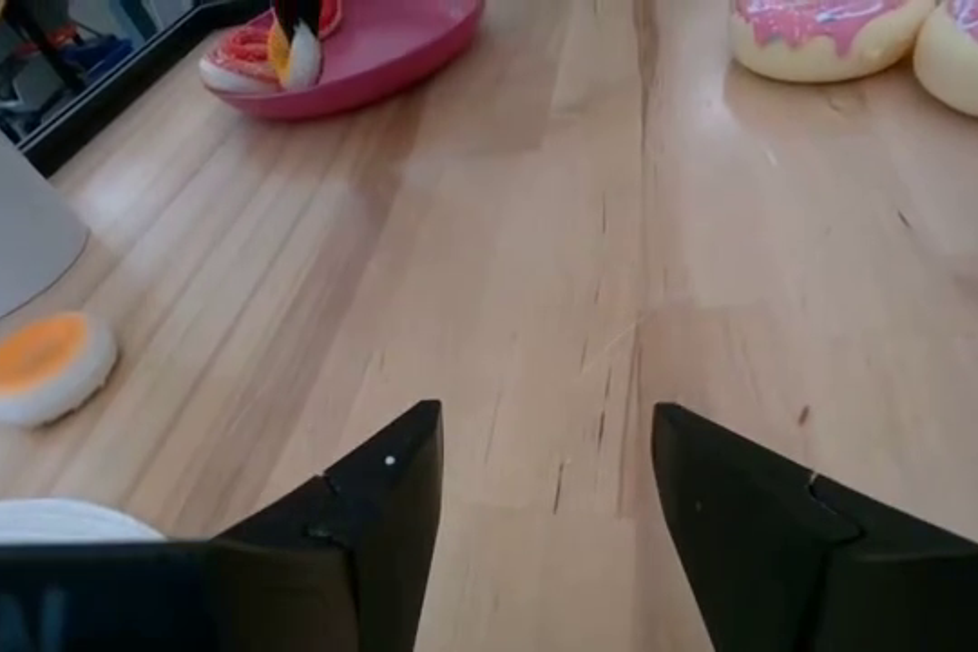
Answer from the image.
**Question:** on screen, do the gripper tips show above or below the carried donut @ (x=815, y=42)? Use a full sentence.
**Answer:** In the photo, the gripper tips are below the carried donut @ (x=815, y=42).

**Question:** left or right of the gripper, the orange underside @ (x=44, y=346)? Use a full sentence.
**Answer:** The orange underside @ (x=44, y=346) lies to the gripper's left.

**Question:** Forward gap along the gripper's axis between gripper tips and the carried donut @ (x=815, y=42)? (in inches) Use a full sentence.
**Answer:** Measured along the approach axis, the fingertips are short of the carried donut @ (x=815, y=42) by 6.9 inches.

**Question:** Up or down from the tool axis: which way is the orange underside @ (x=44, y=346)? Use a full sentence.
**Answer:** For pointing at the orange underside @ (x=44, y=346), the required vertical shift in the gripper's own frame is down.

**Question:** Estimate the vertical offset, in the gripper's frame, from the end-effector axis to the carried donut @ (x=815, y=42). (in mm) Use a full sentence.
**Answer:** The TCP, moving up or down in the tool frame to center on the carried donut @ (x=815, y=42), needs to go 86 millimeters up.

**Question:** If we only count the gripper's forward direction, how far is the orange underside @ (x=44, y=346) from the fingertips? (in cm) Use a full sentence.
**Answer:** The remaining forward travel before the fingers are even with the orange underside @ (x=44, y=346) is 11.3 centimeters.

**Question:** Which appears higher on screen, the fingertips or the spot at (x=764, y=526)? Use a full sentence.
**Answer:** The fingertips are higher in the picture.

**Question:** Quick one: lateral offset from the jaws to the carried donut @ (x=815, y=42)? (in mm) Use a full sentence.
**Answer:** Relative to the jaws, the side-to-side position of the carried donut @ (x=815, y=42) is 123 millimeters to the right.

